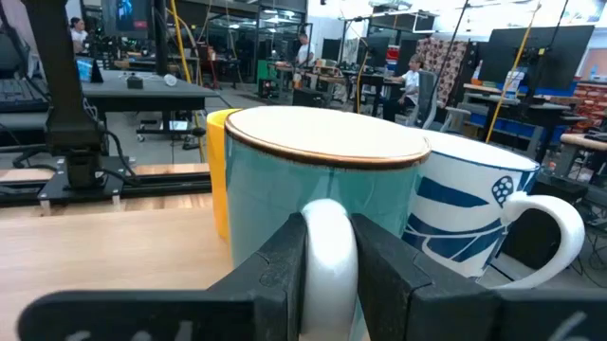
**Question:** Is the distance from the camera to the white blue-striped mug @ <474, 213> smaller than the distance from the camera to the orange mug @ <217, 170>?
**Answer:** Yep

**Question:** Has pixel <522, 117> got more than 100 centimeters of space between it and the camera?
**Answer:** Yep

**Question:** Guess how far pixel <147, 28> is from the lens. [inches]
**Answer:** Approx. 34.7 inches

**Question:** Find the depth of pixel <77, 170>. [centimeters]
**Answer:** Approx. 54.6 centimeters

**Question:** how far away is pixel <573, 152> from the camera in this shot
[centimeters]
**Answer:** Approx. 199.8 centimeters

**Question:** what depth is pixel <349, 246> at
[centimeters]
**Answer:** Approx. 8.8 centimeters

